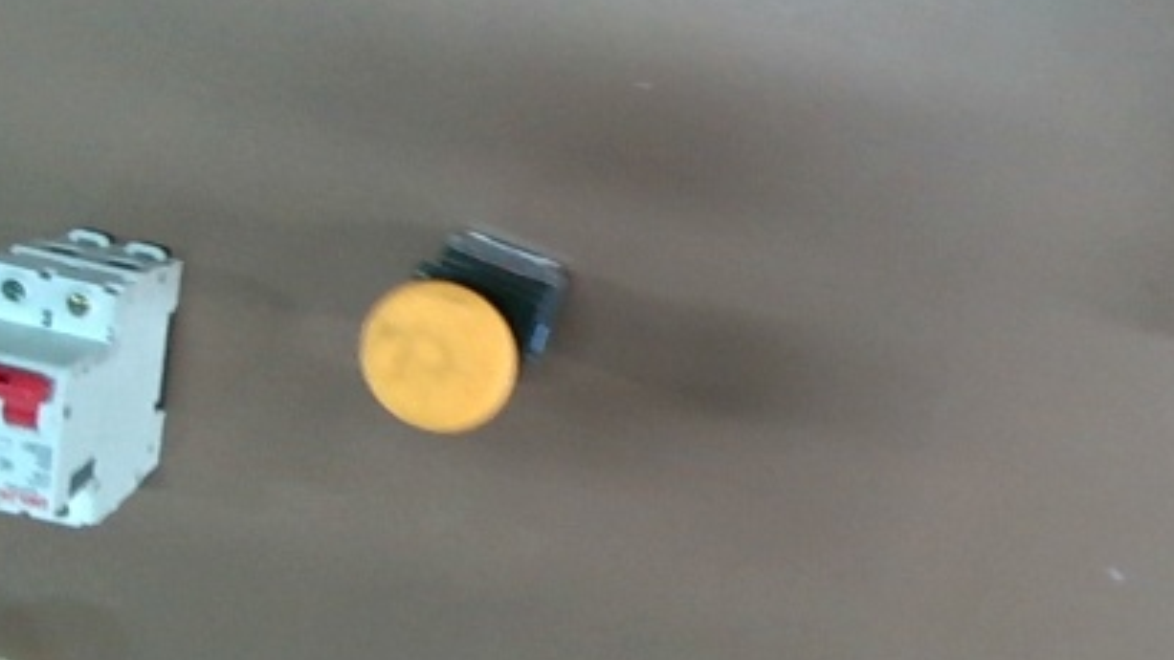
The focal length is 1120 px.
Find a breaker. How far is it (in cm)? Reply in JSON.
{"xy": [41, 406], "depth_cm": 28.9}
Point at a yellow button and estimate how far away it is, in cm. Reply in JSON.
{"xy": [437, 354], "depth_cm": 27.8}
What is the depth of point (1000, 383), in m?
0.372
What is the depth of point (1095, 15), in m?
0.340
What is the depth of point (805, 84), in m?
0.341
